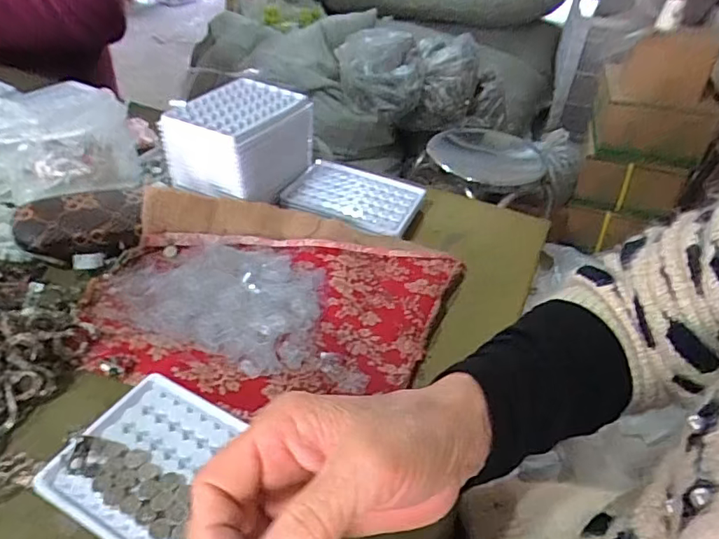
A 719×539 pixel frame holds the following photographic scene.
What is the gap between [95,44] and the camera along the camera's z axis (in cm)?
101.2

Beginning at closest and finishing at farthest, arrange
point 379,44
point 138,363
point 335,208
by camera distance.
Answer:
point 138,363
point 335,208
point 379,44

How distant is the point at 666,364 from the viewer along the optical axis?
1.038ft

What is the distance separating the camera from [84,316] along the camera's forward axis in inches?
16.02

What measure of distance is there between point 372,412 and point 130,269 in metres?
0.319

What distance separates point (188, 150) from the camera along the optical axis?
0.491 meters

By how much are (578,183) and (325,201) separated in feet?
4.472

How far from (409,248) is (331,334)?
0.414 feet

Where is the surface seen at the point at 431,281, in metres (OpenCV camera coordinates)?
(0.063, 0.010, 0.461)

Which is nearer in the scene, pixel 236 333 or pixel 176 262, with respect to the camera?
pixel 236 333

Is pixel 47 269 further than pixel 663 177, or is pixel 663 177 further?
pixel 663 177

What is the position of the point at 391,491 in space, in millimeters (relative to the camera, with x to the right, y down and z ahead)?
(12, 82, 196)

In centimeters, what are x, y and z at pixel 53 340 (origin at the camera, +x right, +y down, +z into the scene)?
(-22.0, 5.1, 37.5)

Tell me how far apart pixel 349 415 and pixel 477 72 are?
1.676 metres

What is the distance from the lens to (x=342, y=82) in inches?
62.23

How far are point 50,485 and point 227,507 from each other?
164mm

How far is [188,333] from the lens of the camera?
1.321 ft

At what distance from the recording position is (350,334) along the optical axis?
417 mm

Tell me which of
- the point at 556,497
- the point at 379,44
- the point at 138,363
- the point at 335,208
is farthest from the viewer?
the point at 379,44

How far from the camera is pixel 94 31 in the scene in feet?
3.229

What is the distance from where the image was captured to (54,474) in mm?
301

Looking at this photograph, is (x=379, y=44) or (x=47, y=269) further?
(x=379, y=44)

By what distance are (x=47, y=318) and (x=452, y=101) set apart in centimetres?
146.2
